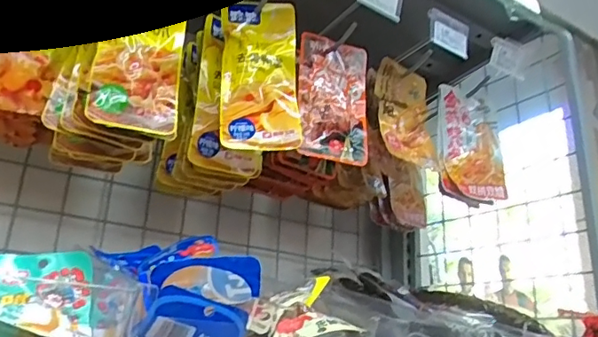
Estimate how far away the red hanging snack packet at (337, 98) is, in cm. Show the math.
Edge pixels: (331, 39), (331, 160)
True size ≈ 14.0 cm
Size in pixels = 160 - 39 = 121 px
Focal length ≈ 530 px
Depth = focal length * true size / size in pixels = 530 * 14.0 / 121 = 61.3 cm
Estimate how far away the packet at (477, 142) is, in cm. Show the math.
Edge pixels: (458, 89), (474, 199)
True size ≈ 15.1 cm
Size in pixels = sqrt((474 - 458)^2 + (199 - 89)^2) = 111 px
Depth = focal length * true size / size in pixels = 530 * 15.1 / 111 = 72.1 cm
